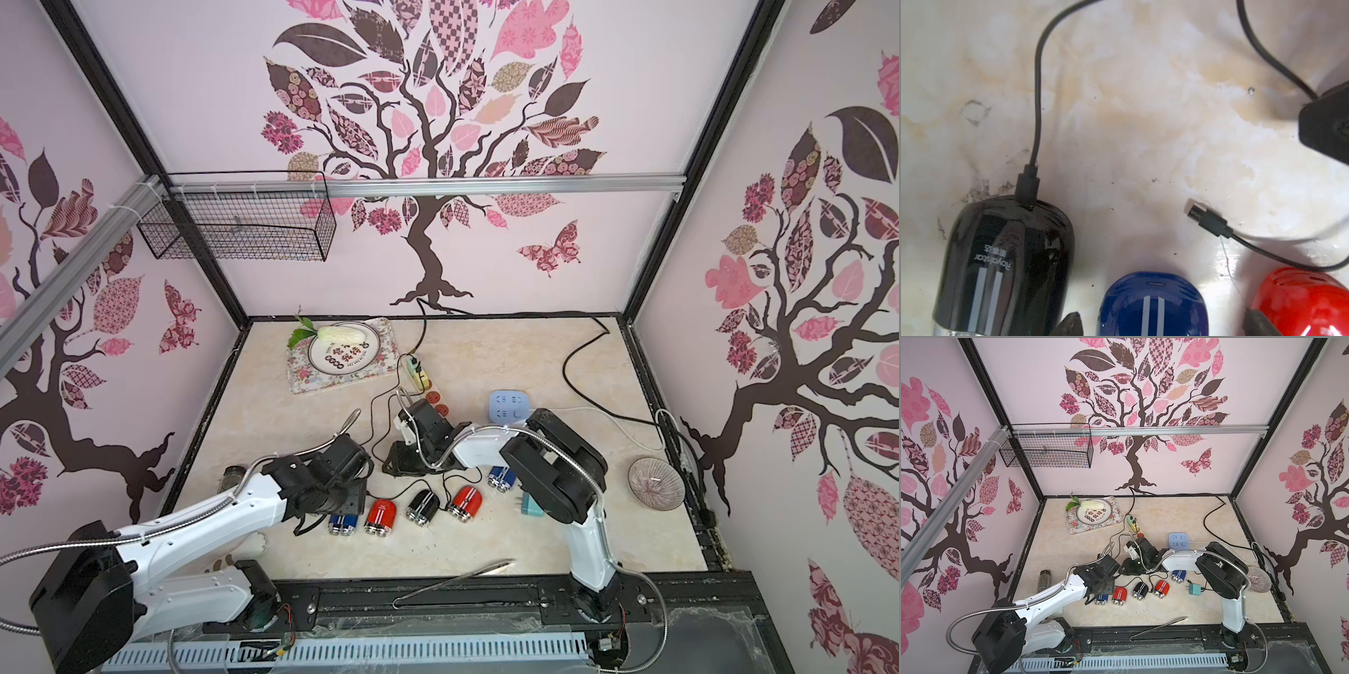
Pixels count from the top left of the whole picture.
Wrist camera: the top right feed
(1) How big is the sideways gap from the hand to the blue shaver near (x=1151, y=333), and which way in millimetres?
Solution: 4 millimeters left.
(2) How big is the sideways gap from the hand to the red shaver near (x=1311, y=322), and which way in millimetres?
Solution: 67 millimeters right.
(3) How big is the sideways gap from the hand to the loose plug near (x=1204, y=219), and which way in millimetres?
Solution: 24 millimeters right.
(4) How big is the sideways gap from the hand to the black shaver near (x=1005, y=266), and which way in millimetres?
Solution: 66 millimeters left.
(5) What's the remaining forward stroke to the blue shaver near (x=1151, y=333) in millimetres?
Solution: 8 millimeters.
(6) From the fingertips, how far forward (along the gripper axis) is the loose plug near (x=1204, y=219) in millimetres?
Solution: 48 millimeters.
